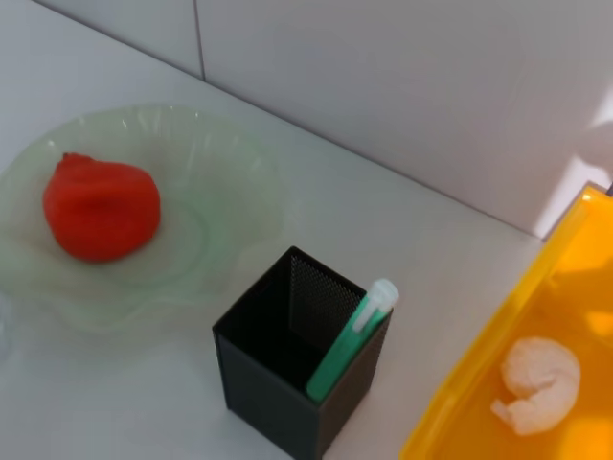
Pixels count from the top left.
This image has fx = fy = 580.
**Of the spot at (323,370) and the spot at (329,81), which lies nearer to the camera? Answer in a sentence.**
The spot at (323,370) is closer to the camera.

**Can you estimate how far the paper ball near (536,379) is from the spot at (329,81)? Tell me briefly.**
Approximately 30.0 cm.

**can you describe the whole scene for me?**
a few things sit on a white surface next to a pale wall. there's a wavy-edged, see-through greenish bowl with a soft-looking red object in it, and a black square holder with a green, white-ended stick inside. on the right is part of a yellow-orange container with a crumpled white thing in it.

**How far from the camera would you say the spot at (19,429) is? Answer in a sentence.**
The camera is 37.8 cm from the spot at (19,429).

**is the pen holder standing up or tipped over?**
it's standing upright.

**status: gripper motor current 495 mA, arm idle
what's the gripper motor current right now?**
the gripper motor current is 495 mA.

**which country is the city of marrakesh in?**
morocco

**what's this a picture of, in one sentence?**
it shows a pale green bowl with a red object, a black holder with a green stick in it, and a yellow-orange container holding something white and crumpled, all on a white surface.

